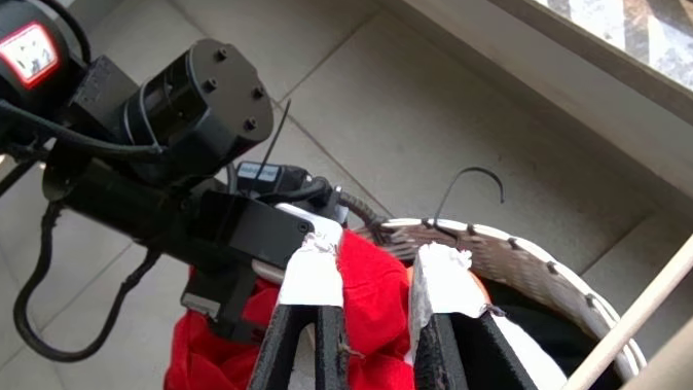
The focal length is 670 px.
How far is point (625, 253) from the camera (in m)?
0.815
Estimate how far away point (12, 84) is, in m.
0.300
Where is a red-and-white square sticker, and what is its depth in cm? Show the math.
Location: (25, 54)
Edge pixels: (15, 32), (46, 76)
Span in pixels = √((46 − 15)² + (76 − 32)²) = 54 px
Real span ≈ 2.3 cm
Distance from the camera = focal length × real span ÷ span in pixels = 670 × 2.3 ÷ 54 = 28.5 cm
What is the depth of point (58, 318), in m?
1.206
